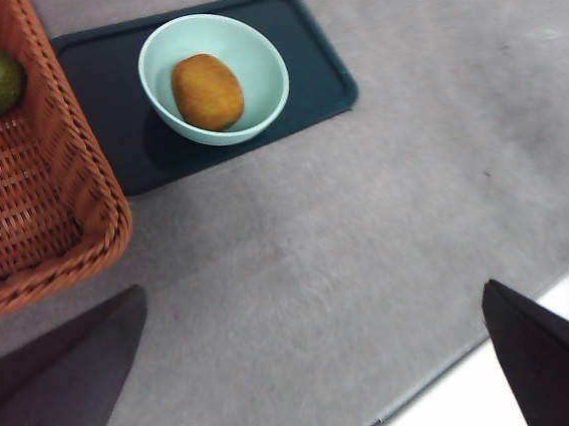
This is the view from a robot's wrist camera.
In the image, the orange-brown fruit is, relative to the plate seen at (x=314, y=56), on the left.
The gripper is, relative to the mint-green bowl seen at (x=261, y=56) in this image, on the right.
